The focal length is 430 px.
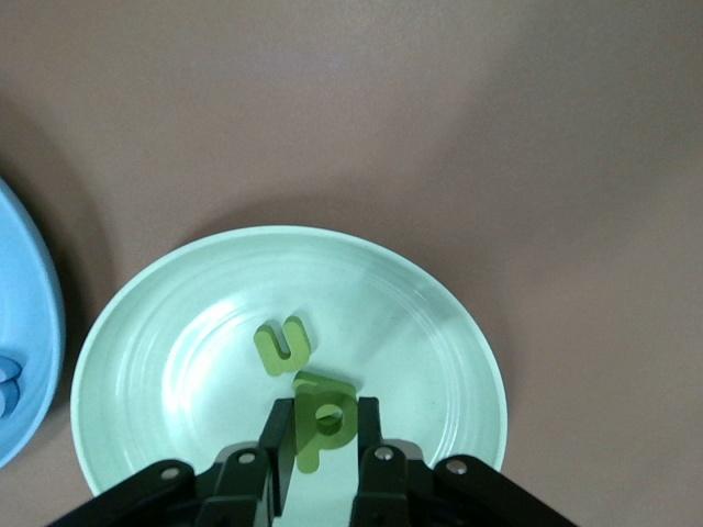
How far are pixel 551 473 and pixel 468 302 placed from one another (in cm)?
11.4

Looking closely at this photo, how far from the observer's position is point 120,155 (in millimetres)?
190

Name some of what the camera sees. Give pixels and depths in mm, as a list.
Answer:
- upright green letter (322, 424): 178 mm

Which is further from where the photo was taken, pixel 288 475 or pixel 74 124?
pixel 74 124

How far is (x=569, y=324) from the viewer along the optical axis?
21.1 centimetres

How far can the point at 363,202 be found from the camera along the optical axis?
19.5 cm

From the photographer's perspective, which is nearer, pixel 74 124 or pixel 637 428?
pixel 74 124

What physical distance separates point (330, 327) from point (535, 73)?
146 mm

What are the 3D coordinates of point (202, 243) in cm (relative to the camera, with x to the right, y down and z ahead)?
(-6.1, -0.9, 17.1)

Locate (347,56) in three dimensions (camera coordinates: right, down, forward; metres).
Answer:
(-0.003, -0.089, 0.180)

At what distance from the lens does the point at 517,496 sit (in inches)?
3.81

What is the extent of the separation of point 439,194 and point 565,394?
0.411ft

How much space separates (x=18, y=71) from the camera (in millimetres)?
181

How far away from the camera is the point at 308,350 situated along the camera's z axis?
20.1 centimetres

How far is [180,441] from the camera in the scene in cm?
21.8

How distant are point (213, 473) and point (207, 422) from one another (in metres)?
0.11

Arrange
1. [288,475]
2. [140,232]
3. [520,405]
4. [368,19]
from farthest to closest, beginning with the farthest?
[520,405], [140,232], [368,19], [288,475]

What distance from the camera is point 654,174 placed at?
19.2 cm
